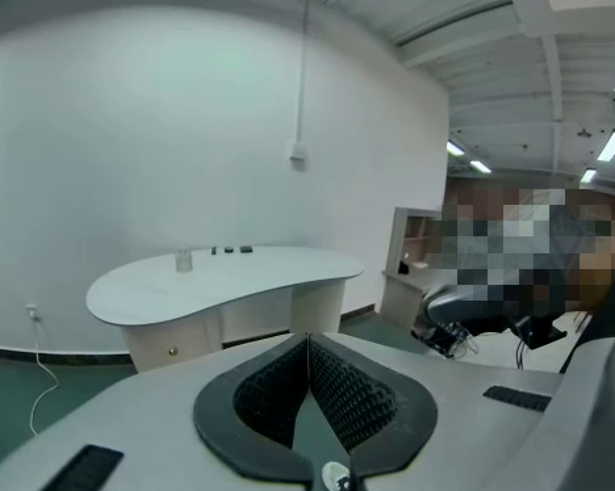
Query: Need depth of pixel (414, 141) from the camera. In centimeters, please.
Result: 166.8 centimeters
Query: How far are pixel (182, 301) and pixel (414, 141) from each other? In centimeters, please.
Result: 218.1 centimeters
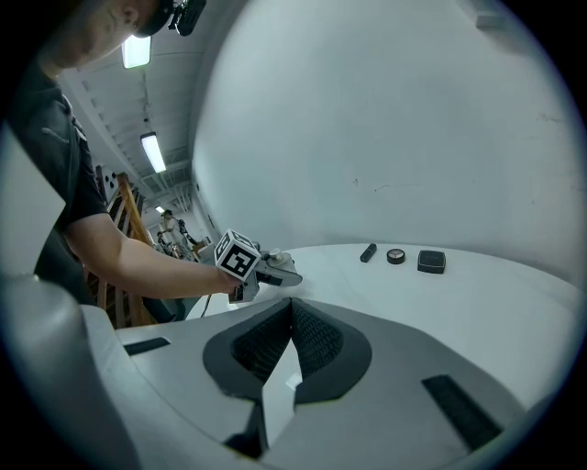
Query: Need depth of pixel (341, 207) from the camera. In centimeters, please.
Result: 48.4 centimeters
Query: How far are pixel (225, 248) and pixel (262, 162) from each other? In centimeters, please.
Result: 60.7 centimeters
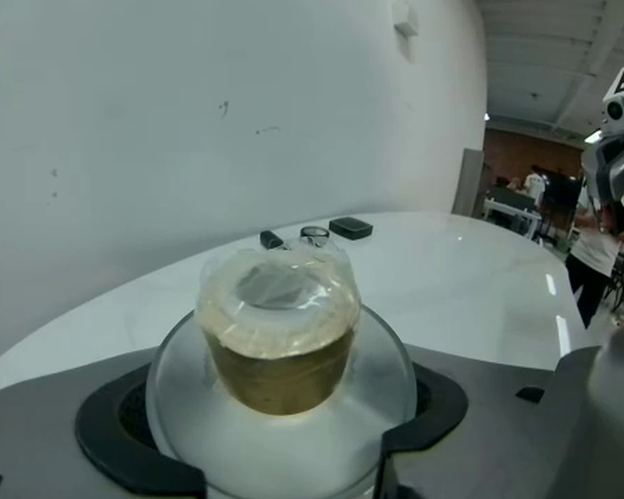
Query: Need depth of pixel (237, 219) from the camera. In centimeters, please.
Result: 33.3 centimeters
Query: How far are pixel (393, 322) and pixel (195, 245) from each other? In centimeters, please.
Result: 29.3 centimeters
